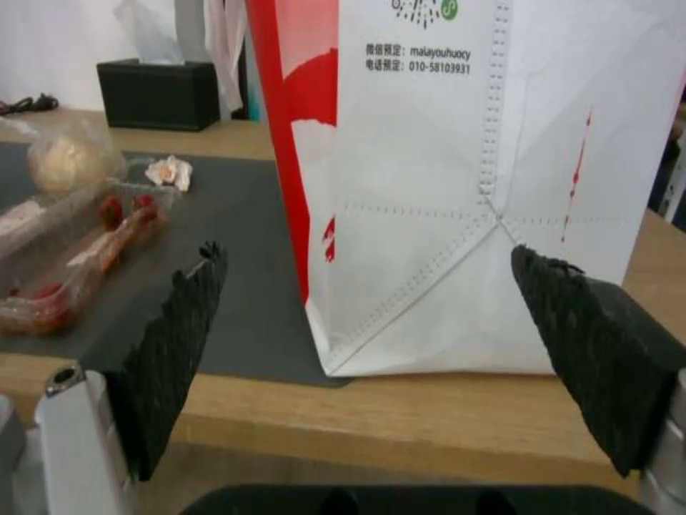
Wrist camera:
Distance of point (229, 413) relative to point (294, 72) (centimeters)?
That's roughly 16.7 cm.
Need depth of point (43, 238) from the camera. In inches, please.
Roughly 14.1 in from the viewpoint.
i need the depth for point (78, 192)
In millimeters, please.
Roughly 398 mm from the viewpoint.
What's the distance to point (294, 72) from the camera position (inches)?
8.2 in or so.
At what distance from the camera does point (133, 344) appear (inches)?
I'd say 3.0 in.
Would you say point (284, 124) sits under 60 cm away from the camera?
Yes
